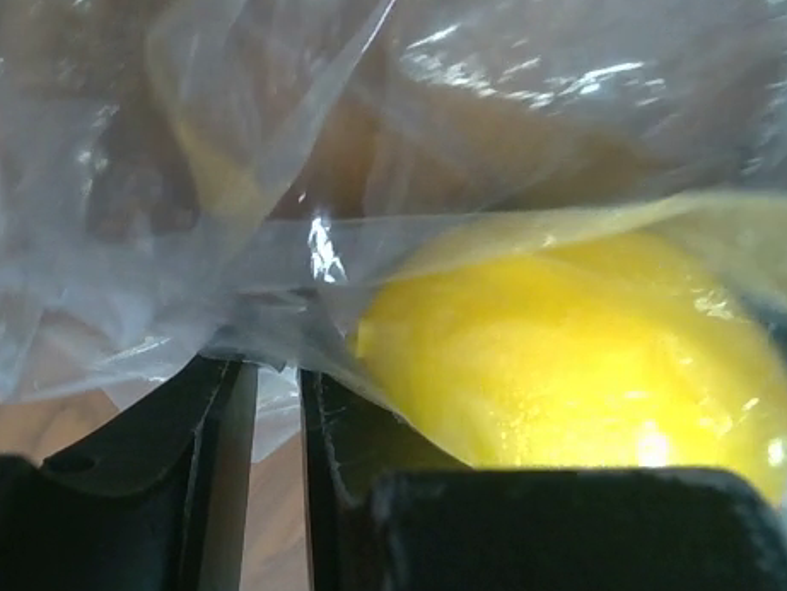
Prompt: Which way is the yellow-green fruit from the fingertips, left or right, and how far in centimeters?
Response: About 5.8 cm to the right, I think.

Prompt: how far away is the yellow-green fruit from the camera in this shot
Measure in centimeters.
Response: Roughly 12.0 cm from the viewpoint.

